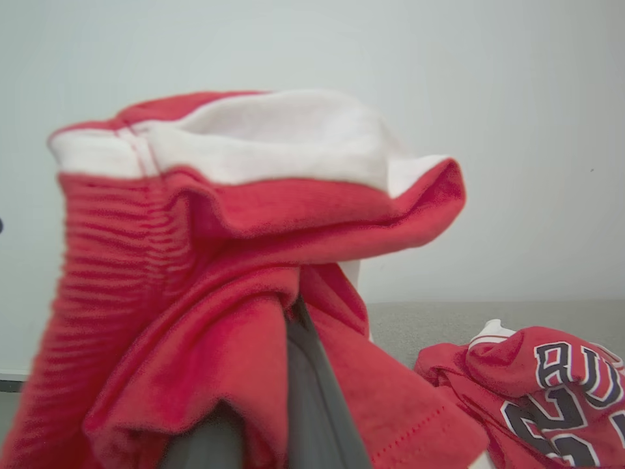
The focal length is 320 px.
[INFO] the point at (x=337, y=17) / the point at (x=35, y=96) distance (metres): 0.546
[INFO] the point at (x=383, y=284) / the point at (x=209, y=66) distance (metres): 0.525
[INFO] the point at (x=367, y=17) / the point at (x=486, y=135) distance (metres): 0.283
